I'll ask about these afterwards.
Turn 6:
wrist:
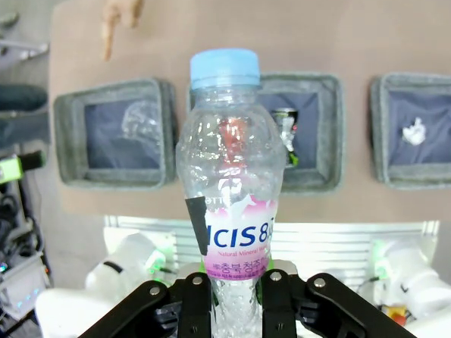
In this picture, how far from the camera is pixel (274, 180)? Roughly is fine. Pixel (274, 180) sits about 100 mm away.
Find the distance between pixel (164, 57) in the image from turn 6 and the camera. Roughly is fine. Looks like 569 mm.
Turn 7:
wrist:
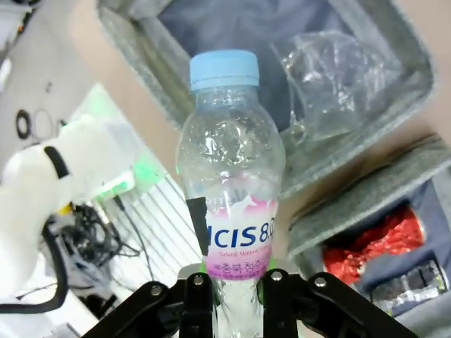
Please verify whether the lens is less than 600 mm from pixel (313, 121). Yes.
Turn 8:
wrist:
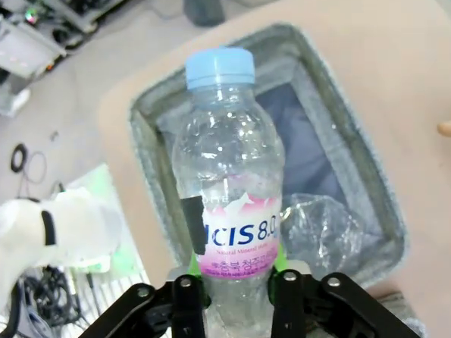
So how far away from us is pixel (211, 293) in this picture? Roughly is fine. Pixel (211, 293) sits about 105 mm away.
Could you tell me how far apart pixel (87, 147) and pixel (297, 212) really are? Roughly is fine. It comes to 1526 mm.
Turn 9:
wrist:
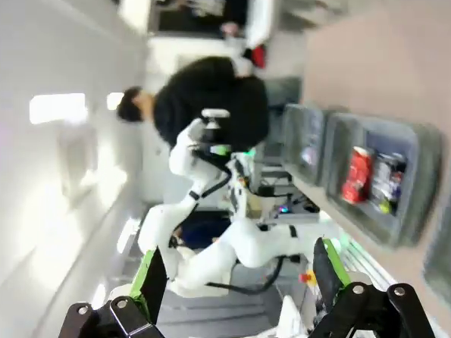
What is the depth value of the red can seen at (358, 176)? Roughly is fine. It's roughly 572 mm from the lens.
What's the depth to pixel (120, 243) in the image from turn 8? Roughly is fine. The camera is 527 mm from pixel (120, 243) in the image from turn 8.
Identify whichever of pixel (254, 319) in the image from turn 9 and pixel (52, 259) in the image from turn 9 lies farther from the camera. The farther one is pixel (254, 319) in the image from turn 9.
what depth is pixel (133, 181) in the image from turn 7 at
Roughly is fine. Somewhere near 554 mm.
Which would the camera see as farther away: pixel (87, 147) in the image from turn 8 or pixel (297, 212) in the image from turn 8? Pixel (87, 147) in the image from turn 8 is further away.
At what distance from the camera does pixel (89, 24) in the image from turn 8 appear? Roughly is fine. It's 1607 mm away.
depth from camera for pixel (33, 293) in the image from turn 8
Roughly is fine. I'd say 550 mm.
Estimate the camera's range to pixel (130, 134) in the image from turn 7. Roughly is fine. Estimated at 523 mm.
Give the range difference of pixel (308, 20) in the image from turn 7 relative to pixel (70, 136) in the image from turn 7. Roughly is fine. Approximately -180 mm.
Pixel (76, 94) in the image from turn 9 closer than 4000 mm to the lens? Yes.
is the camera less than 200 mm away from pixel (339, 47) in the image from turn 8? No.
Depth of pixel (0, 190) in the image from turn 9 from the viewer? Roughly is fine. Maybe 1442 mm.
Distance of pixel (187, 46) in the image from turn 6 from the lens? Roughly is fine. Close to 556 mm.
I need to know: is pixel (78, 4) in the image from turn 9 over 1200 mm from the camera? Yes.
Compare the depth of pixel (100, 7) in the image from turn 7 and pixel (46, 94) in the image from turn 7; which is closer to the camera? Pixel (100, 7) in the image from turn 7, I think.
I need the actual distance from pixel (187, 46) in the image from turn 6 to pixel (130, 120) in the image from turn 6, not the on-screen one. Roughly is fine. Roughly 201 mm.
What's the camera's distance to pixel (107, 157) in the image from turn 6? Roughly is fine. 633 mm.
